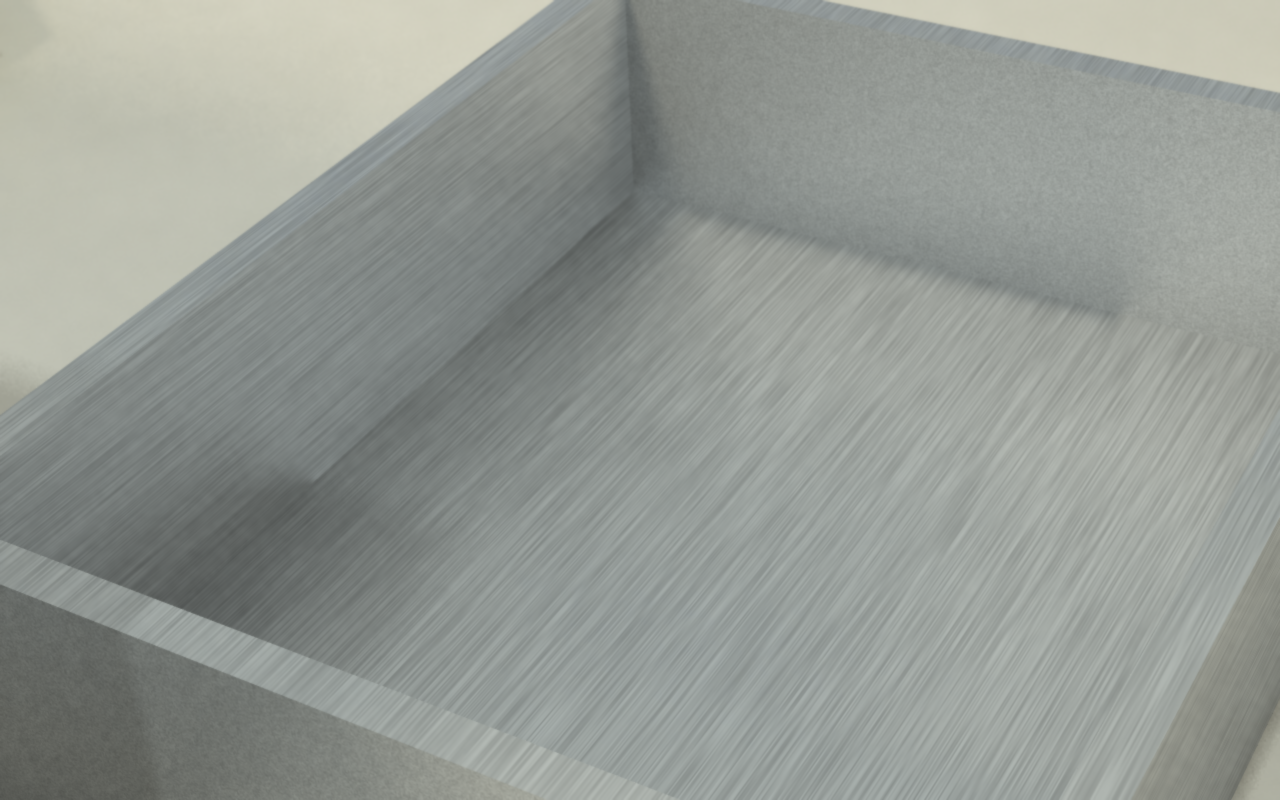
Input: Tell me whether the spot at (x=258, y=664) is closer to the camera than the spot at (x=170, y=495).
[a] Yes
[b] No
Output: [a]
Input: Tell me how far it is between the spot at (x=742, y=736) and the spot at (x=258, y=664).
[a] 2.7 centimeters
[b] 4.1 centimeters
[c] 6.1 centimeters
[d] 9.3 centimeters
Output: [d]
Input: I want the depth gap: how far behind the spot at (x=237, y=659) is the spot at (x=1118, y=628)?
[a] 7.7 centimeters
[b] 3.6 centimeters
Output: [a]
